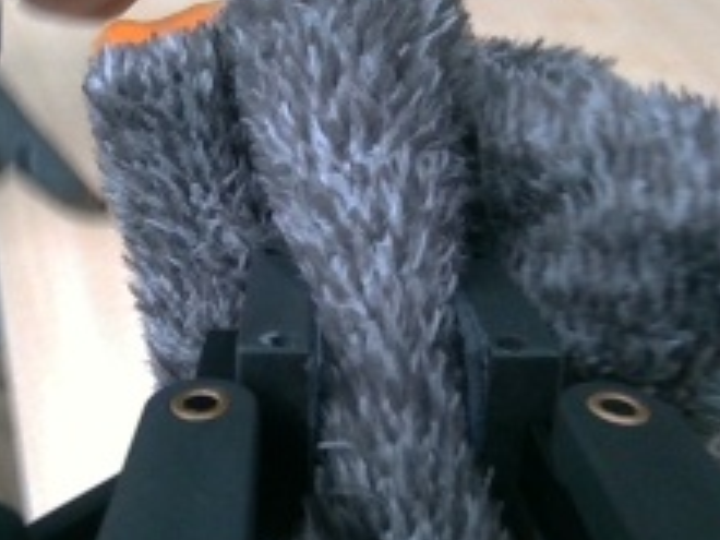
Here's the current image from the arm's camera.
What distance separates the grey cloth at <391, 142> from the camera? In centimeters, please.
8.2 cm.
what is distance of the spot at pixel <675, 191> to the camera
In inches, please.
3.4 in.
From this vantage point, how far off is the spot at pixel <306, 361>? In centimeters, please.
7.4 cm.
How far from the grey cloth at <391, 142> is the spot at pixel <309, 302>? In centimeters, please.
2.1 cm.
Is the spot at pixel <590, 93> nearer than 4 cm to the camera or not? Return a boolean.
False
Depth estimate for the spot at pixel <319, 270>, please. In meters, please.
0.082 m.
